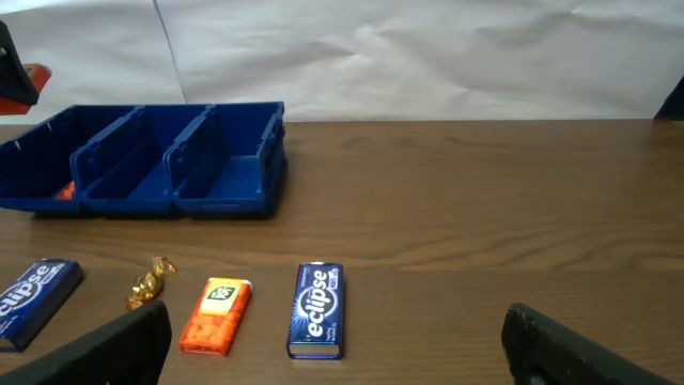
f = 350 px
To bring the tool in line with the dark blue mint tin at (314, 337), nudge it left.
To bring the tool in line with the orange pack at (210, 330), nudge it left.
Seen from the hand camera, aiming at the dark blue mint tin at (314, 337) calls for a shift down.
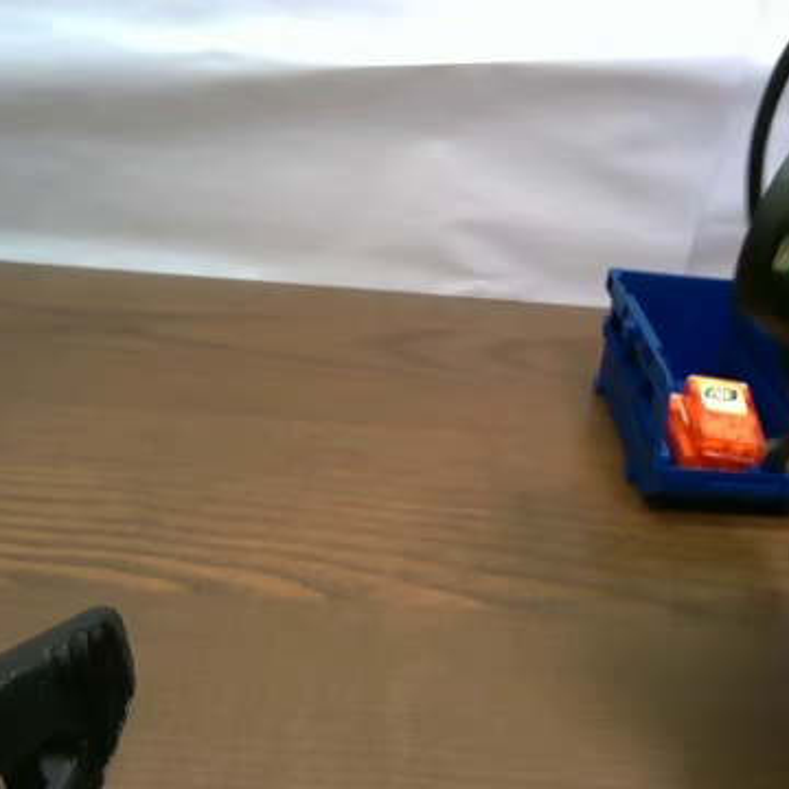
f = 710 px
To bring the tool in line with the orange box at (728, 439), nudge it right.
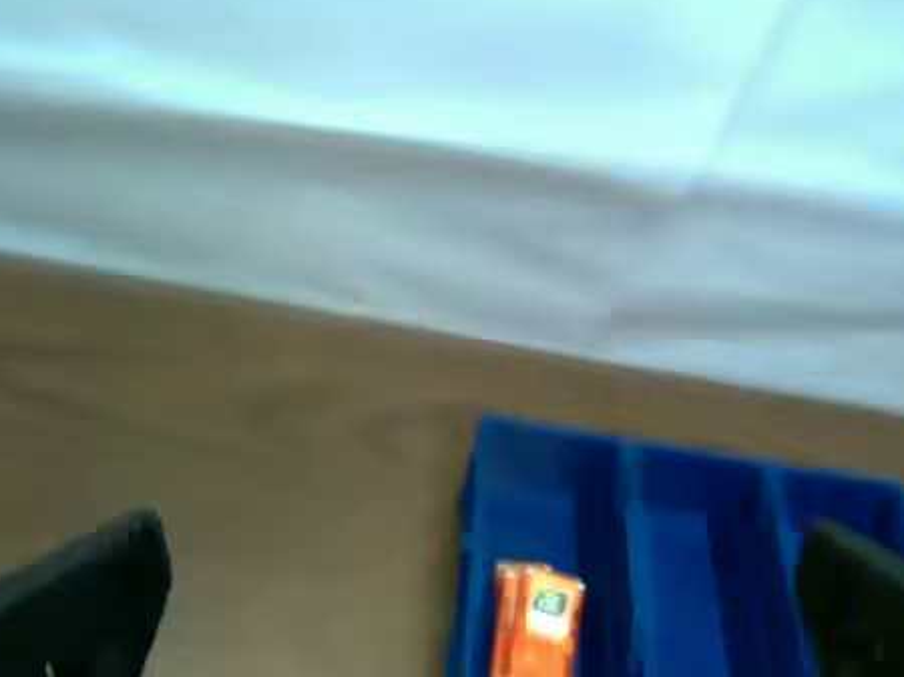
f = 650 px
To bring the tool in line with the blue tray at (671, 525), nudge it right.
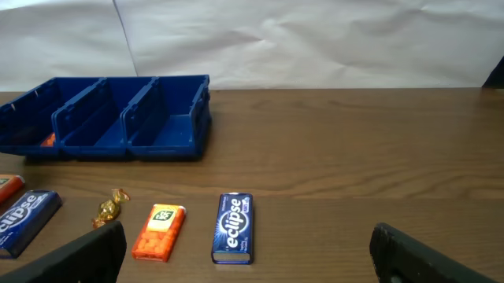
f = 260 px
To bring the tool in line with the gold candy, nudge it left.
